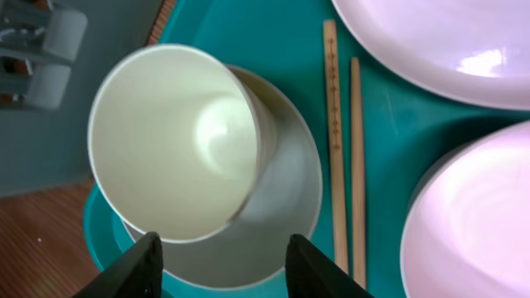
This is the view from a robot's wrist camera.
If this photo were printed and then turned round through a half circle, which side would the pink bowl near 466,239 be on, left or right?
left
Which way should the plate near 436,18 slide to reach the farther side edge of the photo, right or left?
left
